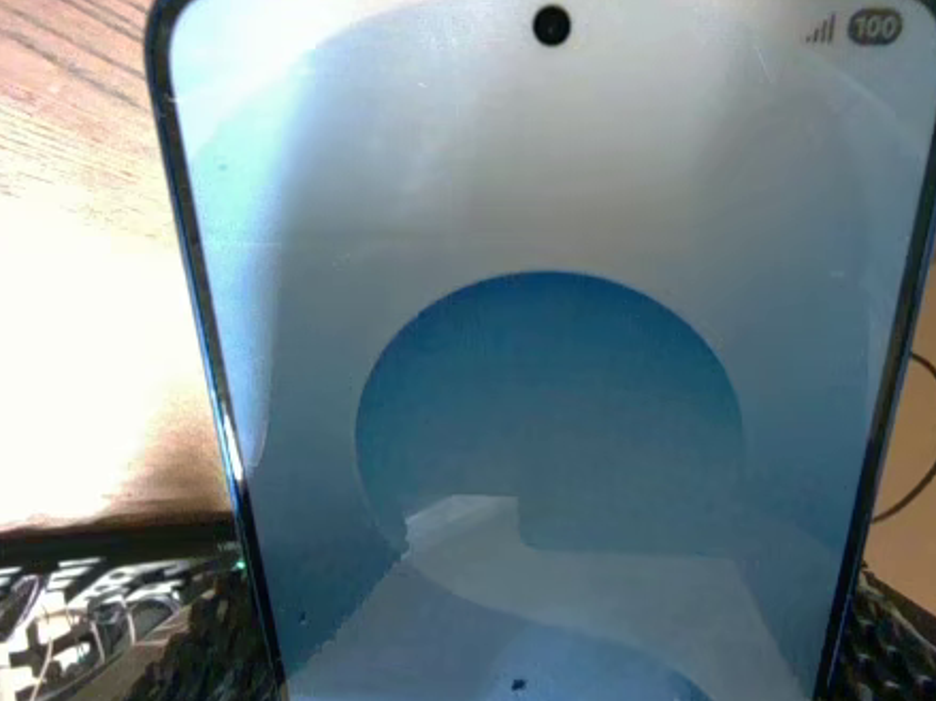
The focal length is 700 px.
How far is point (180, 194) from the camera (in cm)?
6.9
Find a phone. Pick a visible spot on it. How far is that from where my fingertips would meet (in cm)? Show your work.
Where the fingertips would meet: at (548, 610), depth: about 9.5 cm
Phone: at (561, 201), depth: about 6.7 cm
Forward = object depth - fingertip depth = 6.7 - 9.5 = -2.8 cm
Right of the fingertips: about 0.2 cm
Down from the fingertips: about -5.0 cm
Total distance = sqrt(forward^2 + right^2 + down^2) = sqrt((-2.8)^2 + 0.2^2 + (-5.0)^2) = 5.7 cm
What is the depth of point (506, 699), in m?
0.092
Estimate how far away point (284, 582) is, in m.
0.085
